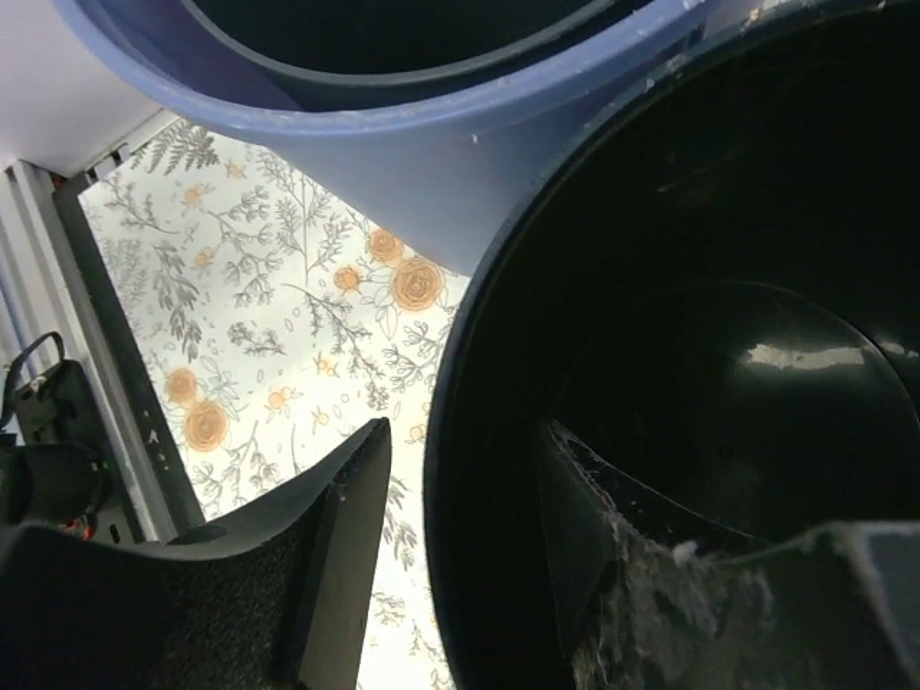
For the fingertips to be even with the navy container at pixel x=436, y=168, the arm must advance 6.0 cm.
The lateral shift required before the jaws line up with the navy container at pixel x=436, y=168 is 0.8 cm to the left.
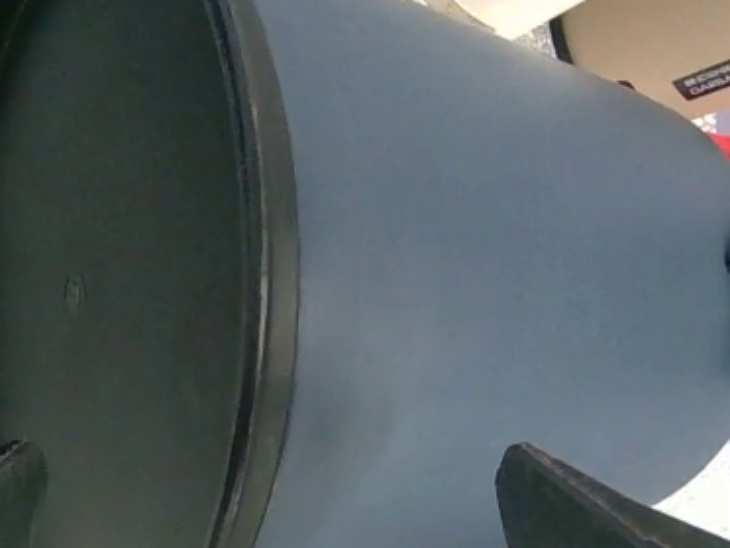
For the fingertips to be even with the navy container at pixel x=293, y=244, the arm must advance 3.0 cm.
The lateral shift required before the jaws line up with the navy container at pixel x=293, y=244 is 0.5 cm to the right.
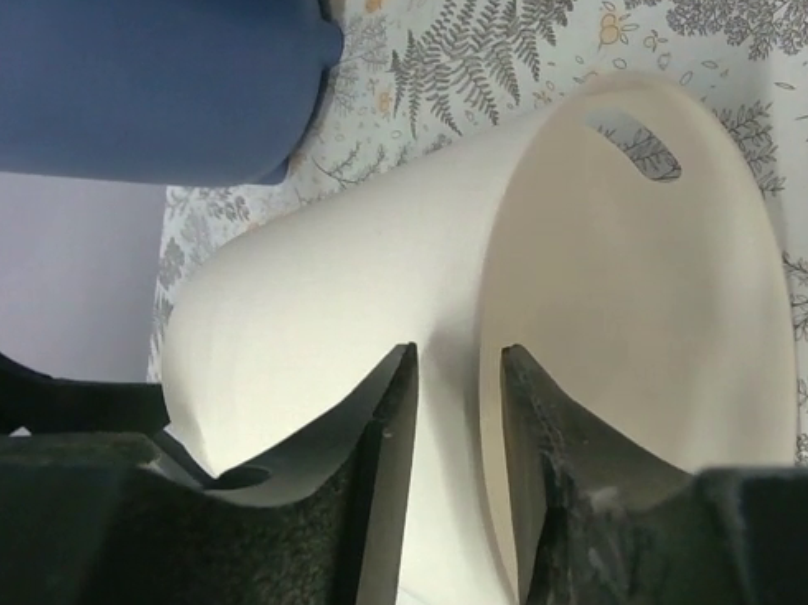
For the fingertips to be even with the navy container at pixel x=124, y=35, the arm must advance 26.0 cm.
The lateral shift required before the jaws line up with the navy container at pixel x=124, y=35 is 19.6 cm to the left.
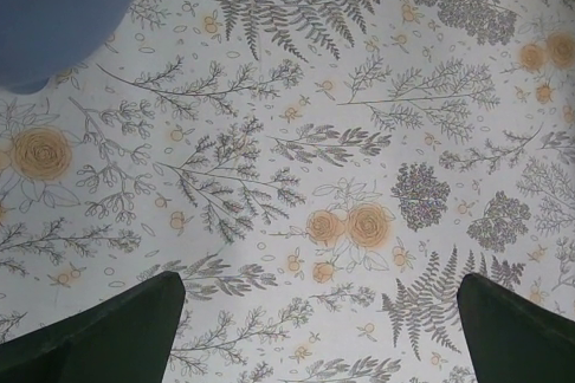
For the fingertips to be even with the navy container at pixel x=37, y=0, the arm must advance 14.5 cm.
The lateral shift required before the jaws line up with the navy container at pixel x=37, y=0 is 13.8 cm to the left.
